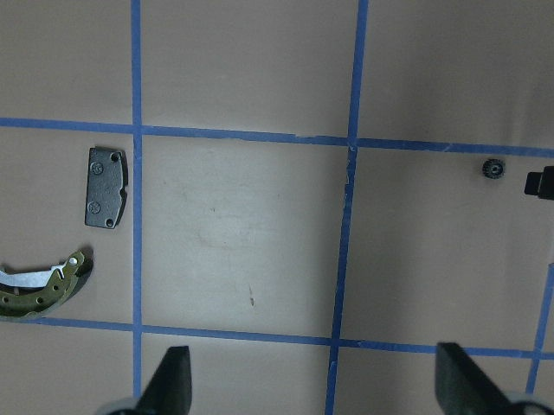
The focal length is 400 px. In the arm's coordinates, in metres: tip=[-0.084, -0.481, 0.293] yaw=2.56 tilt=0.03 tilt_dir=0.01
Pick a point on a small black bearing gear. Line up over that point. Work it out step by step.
Small black bearing gear: pixel (493, 168)
Where the gripper would land: (299, 224)
Gap right in the image ~ 0.211 m
Gap up in the image ~ 0.060 m
Image right, in the arm's axes = (cos(yaw), sin(yaw)) = (cos(2.56), sin(2.56)) = (-0.836, 0.549)
Image up, in the arm's axes = (-sin(yaw), cos(yaw)) = (-0.549, -0.836)
Move = gap right * image right + gap up * image up = 0.211 * (-0.836, 0.549) + 0.060 * (-0.549, -0.836) = (-0.209, 0.066) m
New position = tip + move = (-0.084, -0.481) + (-0.209, 0.066) = (-0.293, -0.415) m
Length of the move = sqrt((-0.209)**2 + 0.066**2) = 0.219 m
Already lined up (within 0.02 m)? 0.219 >= 0.02, so no
